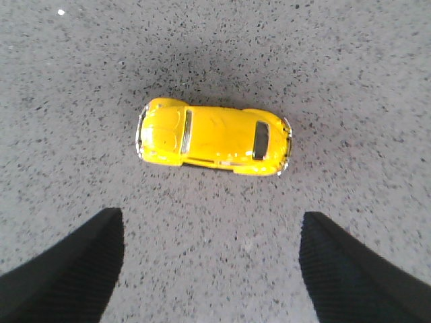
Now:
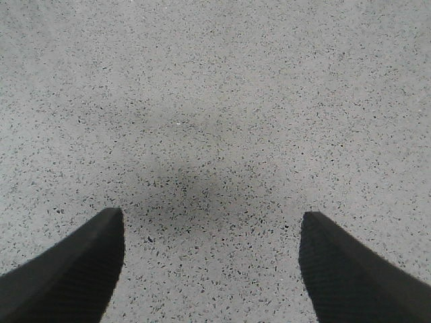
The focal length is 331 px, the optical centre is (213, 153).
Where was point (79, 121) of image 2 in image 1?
[20, 198]
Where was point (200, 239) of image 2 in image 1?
out of view
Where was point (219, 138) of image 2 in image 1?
[204, 209]
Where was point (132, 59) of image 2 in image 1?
[73, 89]
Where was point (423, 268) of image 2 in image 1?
out of view
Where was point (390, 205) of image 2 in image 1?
hidden
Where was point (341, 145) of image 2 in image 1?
[370, 210]
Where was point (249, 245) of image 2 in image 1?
out of view
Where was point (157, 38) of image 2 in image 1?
[103, 46]
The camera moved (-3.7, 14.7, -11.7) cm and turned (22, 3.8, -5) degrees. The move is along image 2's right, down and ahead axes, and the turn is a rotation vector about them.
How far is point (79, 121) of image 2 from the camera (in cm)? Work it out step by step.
In image 1: (20, 198)
Lens distortion: small
Corrected for the turn = (20, 198) rotated by (-22, -3.8, 5) degrees = (-49, 325)
Parallax in y = 325 - 121 = 204 px
Pixels from centre = 325 - 153 = 172 px
Depth = (focal length * move down - pixels from centre * move ahead) / parallax = (331 * 14.7 - 172 * (-11.7)) / 204 = (4865.7 - (-2012.4)) / 204 = 6878.1 / 204 = 33.7 cm
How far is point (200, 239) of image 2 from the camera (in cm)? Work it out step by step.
In image 1: out of view, so can't triangulate
Estimated depth: about 28.7 cm
